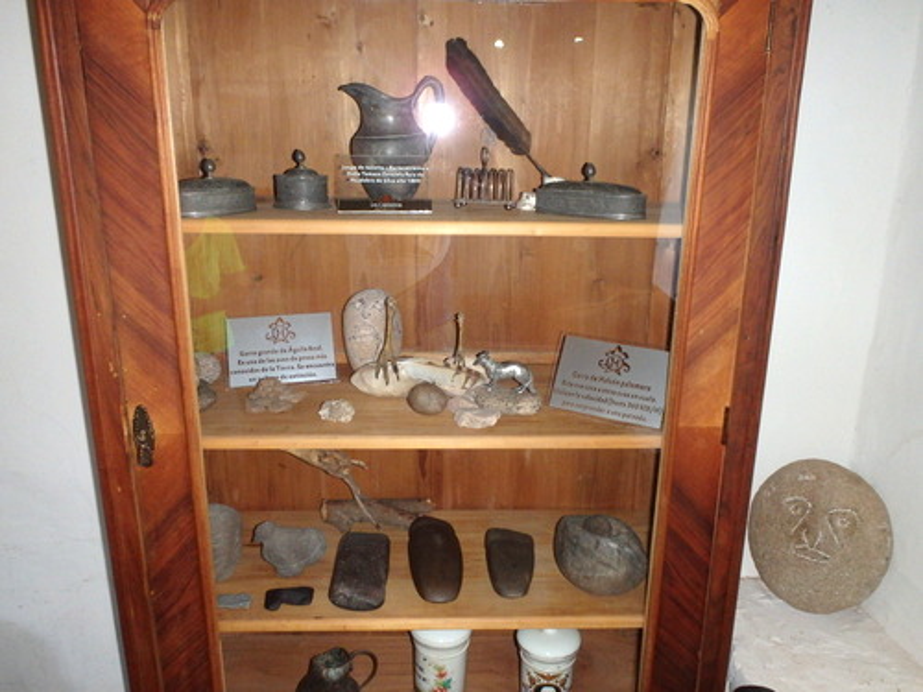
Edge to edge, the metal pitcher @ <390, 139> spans 0.18 m.
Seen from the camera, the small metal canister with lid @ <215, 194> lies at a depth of 1.68 m.
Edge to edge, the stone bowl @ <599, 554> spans 0.18 m.
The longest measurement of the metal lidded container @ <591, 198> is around 0.19 m.
